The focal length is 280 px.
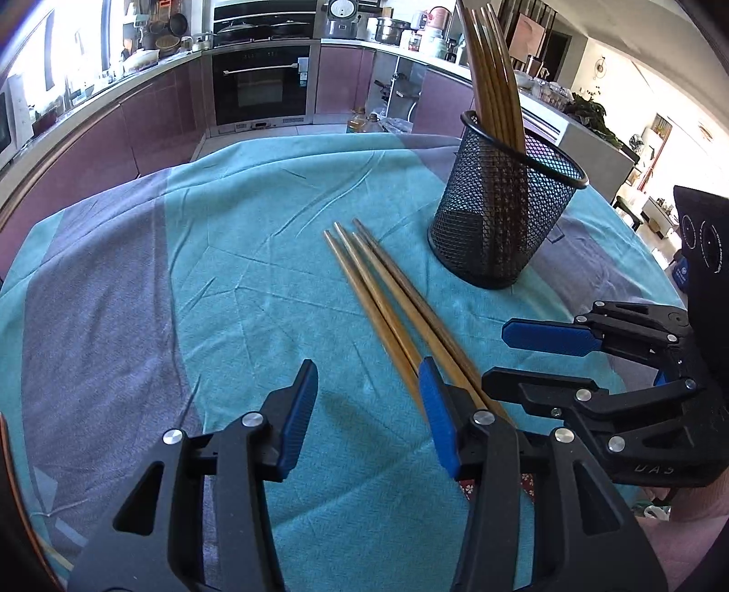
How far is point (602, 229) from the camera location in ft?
0.91

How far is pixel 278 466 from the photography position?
61 millimetres

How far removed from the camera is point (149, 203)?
168 millimetres

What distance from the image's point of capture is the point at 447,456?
6.9cm

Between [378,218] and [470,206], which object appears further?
[378,218]

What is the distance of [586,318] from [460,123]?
1.05 m

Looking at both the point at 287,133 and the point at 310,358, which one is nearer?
the point at 310,358

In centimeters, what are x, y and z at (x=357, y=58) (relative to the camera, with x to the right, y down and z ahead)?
(-7.4, -179.6, 157.6)

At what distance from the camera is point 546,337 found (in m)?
0.13

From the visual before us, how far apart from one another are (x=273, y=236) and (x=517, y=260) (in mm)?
163

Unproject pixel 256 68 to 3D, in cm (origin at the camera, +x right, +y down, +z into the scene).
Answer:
(-80.1, -164.0, 141.2)

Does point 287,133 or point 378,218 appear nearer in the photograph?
point 378,218

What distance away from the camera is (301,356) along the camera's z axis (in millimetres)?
133

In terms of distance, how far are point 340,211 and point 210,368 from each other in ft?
0.46

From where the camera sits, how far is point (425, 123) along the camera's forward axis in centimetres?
113.8

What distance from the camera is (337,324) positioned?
147 millimetres

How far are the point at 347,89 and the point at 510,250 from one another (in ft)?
7.58
